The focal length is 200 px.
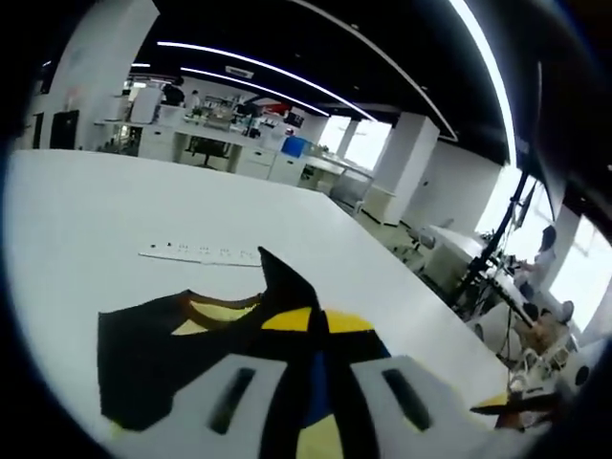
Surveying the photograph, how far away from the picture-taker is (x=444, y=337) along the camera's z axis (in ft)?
1.148

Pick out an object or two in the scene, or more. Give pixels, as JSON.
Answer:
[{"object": "garment", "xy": [163, 359]}]

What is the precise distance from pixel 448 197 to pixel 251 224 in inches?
196.60

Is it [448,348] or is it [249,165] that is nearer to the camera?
[448,348]

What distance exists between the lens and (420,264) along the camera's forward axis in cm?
262.8

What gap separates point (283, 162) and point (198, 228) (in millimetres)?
2044

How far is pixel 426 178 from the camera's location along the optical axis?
4.614 m

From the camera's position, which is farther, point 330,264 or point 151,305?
point 330,264

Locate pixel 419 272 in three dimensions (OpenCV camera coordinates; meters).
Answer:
(1.508, 0.687, 2.593)

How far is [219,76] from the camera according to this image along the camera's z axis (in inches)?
182.38

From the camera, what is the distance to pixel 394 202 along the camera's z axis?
417.1 cm

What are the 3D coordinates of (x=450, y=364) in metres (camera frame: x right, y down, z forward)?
(0.280, 0.290, 0.267)

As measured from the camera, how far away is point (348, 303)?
0.372m

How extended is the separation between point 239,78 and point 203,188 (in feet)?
21.736

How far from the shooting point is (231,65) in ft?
13.740

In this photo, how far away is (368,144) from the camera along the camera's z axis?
5765 mm

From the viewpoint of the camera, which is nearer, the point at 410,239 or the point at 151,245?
the point at 151,245

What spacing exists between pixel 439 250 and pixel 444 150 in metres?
3.443
